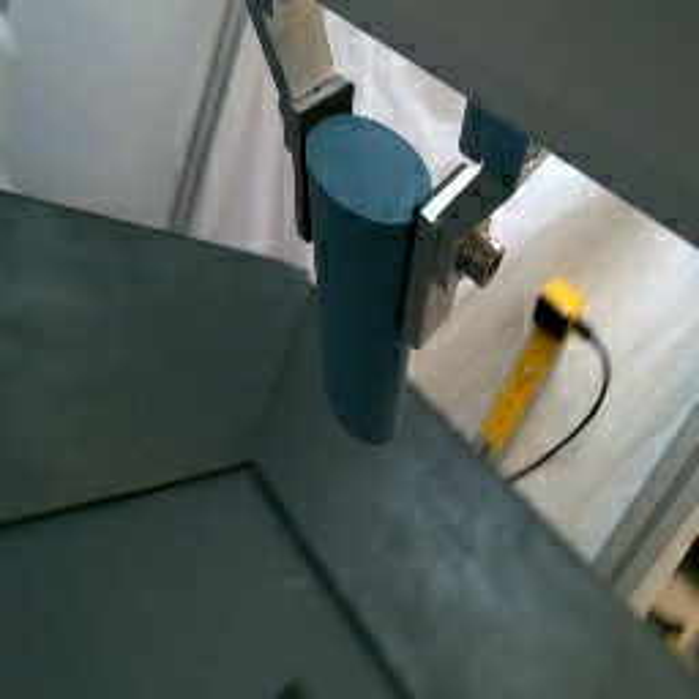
Looking at this photo, is the point at (x=137, y=361) farther from the camera than the point at (x=96, y=572)?
1. Yes
2. No
1

Who's closer to the camera, the point at (x=55, y=167) or the point at (x=416, y=419)?
1. the point at (x=416, y=419)
2. the point at (x=55, y=167)
1

the depth at the point at (x=42, y=492)?
1. 129 inches
2. 29 inches
3. 14 inches
4. 62 inches
3

